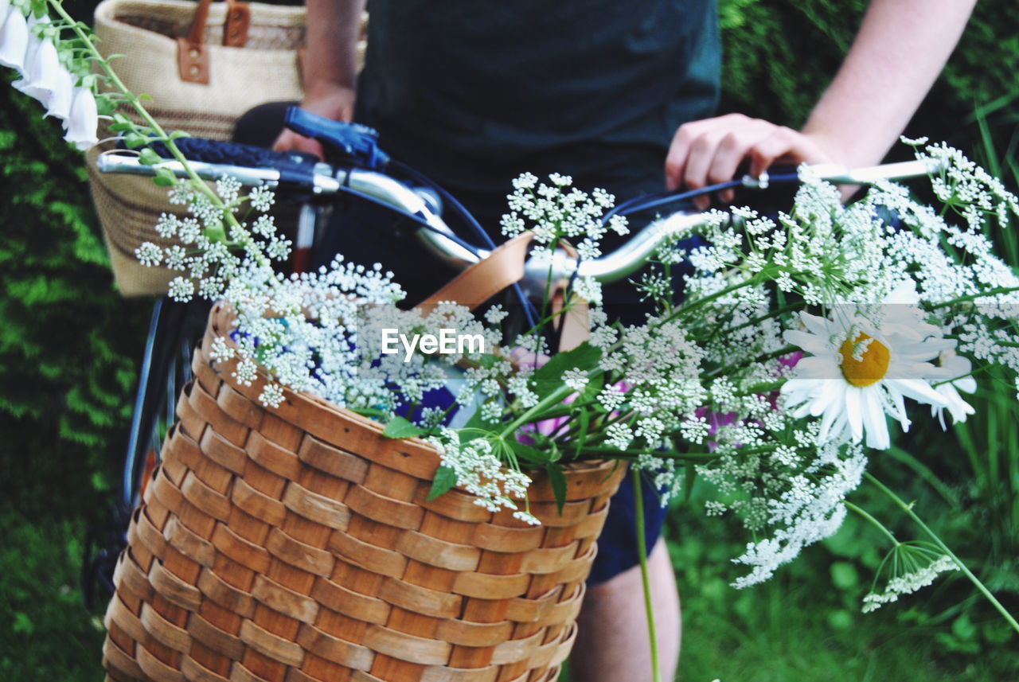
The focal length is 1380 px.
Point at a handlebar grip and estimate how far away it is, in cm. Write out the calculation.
Pixel: (246, 156)
Opposite edges: (152, 143), (313, 168)
Apparent size = sqrt((313 - 152)^2 + (168 - 143)^2) = 163 px
True size ≈ 12.1 cm
Distance from the camera = focal length * true size / apparent size = 1380 * 12.1 / 163 = 102.4 cm
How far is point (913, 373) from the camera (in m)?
0.796
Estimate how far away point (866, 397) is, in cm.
80.0
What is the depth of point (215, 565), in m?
0.873
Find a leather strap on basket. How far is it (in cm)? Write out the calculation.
Pixel: (505, 277)
Opposite edges: (465, 270), (589, 321)
Apparent size = sqrt((589 - 465)^2 + (321 - 270)^2) = 134 px
True size ≈ 8.9 cm
Distance from the camera = focal length * true size / apparent size = 1380 * 8.9 / 134 = 91.7 cm
